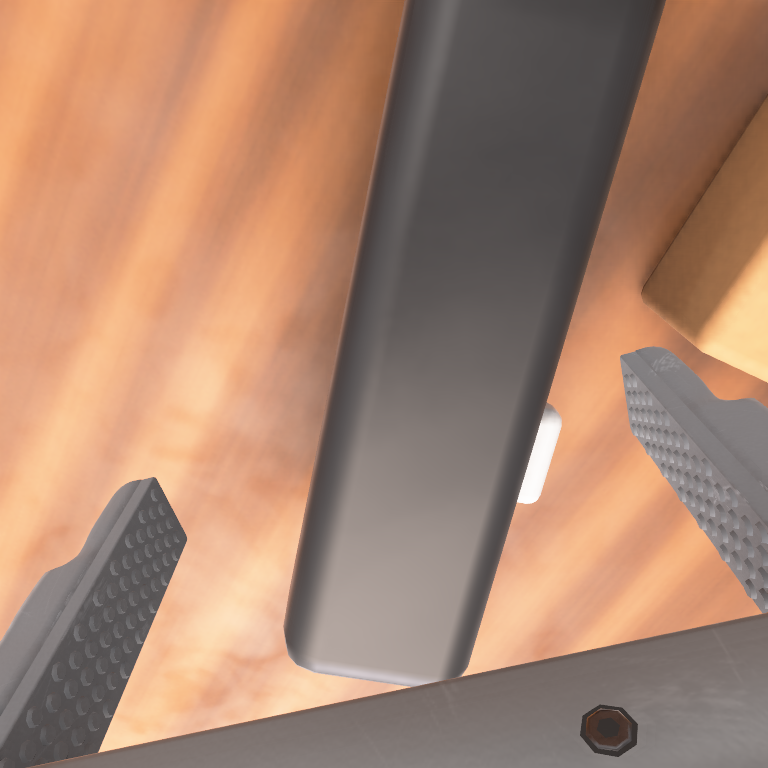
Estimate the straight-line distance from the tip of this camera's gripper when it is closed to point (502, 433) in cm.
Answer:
3.6

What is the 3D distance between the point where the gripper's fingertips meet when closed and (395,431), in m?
0.018

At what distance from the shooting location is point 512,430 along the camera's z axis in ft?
0.566

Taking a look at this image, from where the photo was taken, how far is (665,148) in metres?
0.202

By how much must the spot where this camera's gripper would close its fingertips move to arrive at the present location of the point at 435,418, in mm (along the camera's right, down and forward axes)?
(12, -7, 17)

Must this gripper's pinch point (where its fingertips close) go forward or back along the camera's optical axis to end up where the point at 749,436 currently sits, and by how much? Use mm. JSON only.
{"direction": "back", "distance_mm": 50}

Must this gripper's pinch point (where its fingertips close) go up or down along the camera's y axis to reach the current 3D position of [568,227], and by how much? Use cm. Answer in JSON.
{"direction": "up", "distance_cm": 5.4}

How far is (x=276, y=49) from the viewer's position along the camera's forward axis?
0.621 ft

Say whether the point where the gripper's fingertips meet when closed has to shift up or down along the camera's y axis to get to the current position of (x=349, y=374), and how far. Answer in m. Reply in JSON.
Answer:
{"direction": "up", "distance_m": 0.019}

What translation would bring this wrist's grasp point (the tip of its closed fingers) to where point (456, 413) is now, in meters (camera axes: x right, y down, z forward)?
(0.018, -0.008, 0.016)

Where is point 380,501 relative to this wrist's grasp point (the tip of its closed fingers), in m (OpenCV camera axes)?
(-0.002, 0.016, 0.023)

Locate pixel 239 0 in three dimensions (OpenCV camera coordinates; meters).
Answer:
(-0.041, -0.109, 0.184)

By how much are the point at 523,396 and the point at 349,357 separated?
1.84 inches

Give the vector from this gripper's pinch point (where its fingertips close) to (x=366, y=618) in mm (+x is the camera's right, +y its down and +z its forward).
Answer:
(-6, 52, 34)

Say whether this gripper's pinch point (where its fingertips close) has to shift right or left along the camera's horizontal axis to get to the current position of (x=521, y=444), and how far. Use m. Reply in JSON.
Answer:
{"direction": "right", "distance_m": 0.036}

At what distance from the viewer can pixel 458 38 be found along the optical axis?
14.4 cm

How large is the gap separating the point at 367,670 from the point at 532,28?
176 mm

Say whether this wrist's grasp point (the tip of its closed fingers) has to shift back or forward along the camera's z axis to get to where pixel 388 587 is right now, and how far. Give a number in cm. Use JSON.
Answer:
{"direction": "forward", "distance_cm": 3.1}

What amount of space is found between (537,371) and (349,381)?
0.161 feet

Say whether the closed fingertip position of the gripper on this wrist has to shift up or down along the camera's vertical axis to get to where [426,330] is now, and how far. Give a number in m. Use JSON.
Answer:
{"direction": "up", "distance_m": 0.030}
